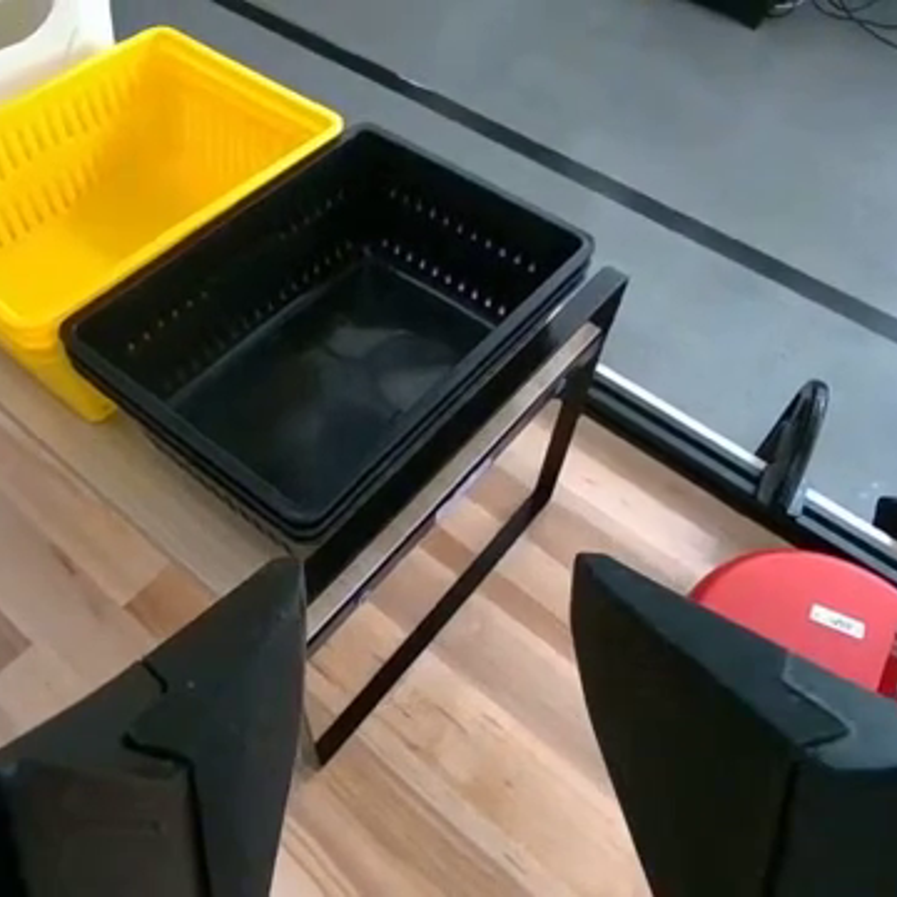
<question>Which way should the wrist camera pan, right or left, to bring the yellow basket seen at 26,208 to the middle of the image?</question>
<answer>Left.</answer>
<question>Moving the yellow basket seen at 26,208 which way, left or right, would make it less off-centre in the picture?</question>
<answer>Right.</answer>
